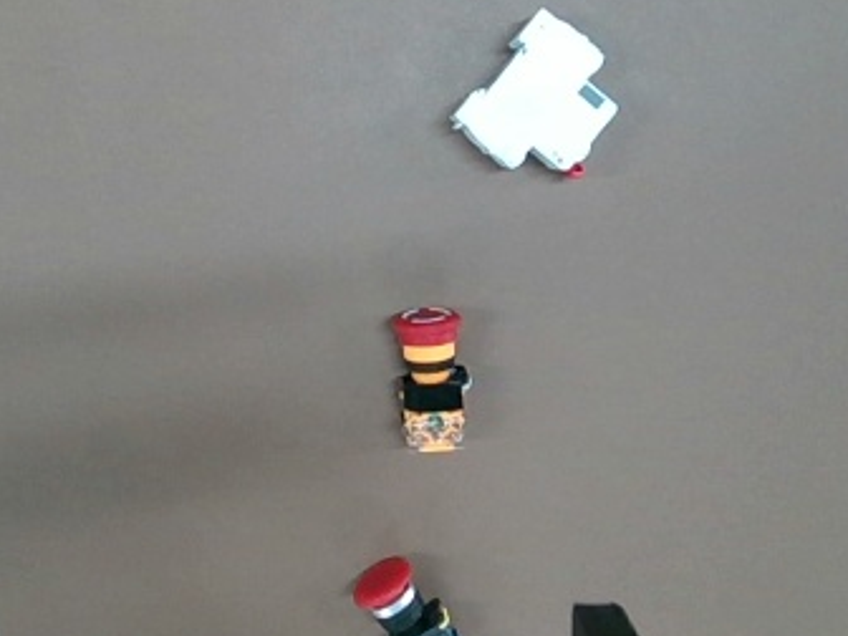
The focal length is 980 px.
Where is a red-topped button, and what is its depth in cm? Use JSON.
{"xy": [384, 581], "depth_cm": 56.1}
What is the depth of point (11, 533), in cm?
58.1
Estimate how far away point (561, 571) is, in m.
0.584
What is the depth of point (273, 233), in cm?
55.9
